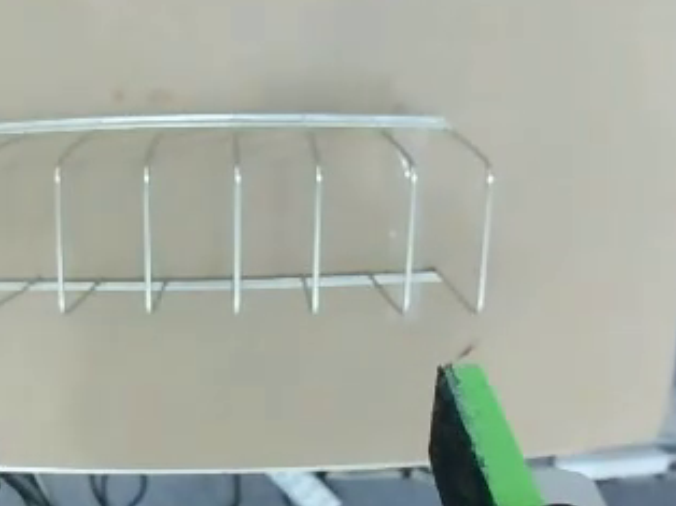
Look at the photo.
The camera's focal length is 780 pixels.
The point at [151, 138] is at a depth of 40.2 cm.
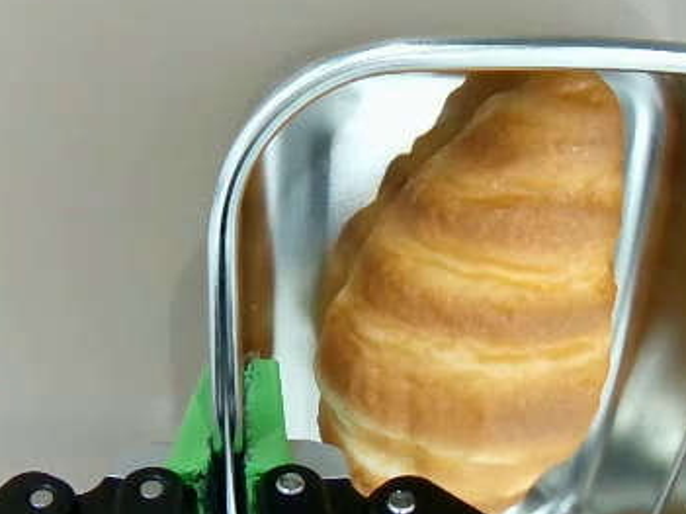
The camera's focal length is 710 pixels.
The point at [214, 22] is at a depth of 14.8 cm.
